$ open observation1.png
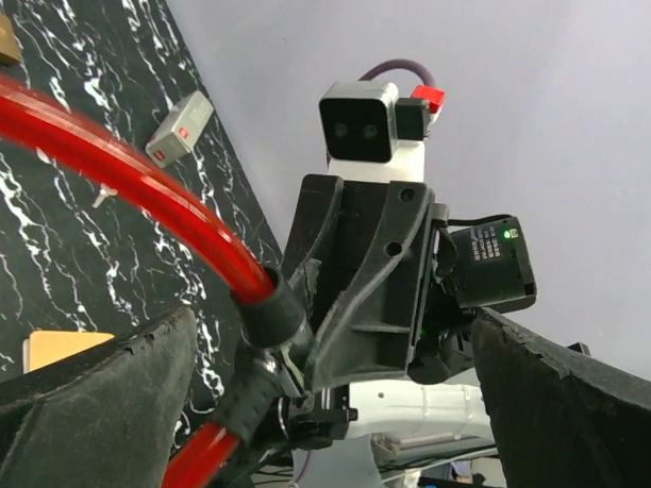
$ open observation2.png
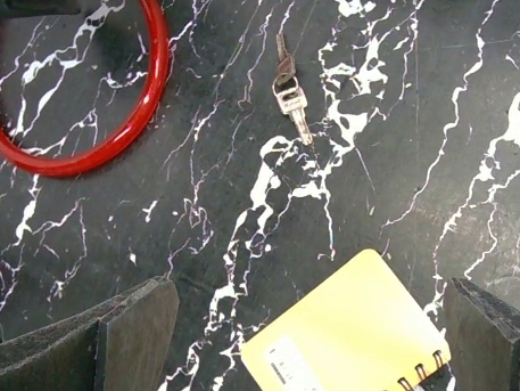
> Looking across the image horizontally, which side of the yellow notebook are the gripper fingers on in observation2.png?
Left
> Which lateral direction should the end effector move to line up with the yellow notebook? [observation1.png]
Left
